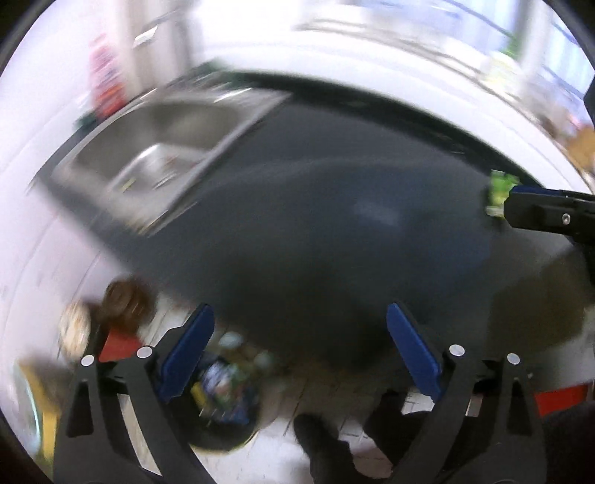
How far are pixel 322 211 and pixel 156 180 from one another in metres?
0.51

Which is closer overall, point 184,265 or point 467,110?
point 184,265

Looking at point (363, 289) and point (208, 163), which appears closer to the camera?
point (363, 289)

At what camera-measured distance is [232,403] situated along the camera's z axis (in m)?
0.47

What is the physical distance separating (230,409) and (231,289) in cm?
48.5

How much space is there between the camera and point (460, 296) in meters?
0.21

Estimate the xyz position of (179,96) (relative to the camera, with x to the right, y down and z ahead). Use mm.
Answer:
(-305, -376, 440)

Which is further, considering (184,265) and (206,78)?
(206,78)

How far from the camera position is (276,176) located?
28.7 cm

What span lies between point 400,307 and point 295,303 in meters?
0.11

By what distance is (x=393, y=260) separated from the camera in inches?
9.04

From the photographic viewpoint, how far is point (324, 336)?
7.18 inches

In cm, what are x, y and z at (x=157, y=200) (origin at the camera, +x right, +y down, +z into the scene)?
(-17.5, -5.2, 24.2)

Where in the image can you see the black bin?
(223, 439)

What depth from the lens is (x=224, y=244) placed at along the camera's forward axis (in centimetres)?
22.5

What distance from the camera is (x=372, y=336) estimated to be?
0.606ft

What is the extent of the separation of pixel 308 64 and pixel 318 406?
3.565ft

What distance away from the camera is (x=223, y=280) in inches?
7.98
